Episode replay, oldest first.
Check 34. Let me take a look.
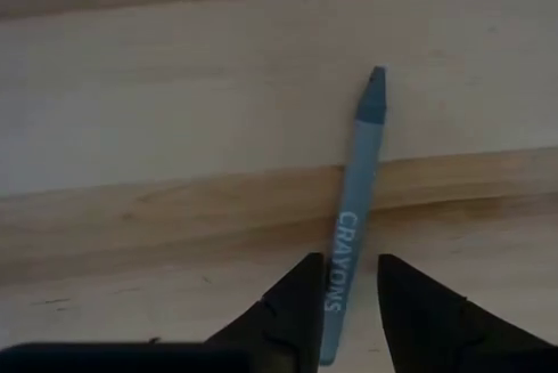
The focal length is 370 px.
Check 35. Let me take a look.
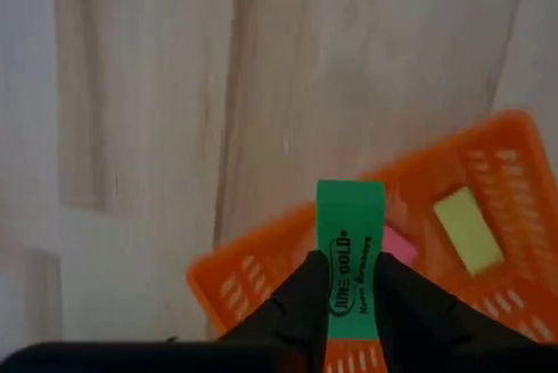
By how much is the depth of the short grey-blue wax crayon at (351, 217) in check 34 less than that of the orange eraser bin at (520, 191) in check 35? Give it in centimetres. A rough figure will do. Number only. 5
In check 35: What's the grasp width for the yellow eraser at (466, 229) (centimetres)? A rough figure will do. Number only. 2
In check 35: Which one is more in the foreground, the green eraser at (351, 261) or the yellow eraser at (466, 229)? green eraser
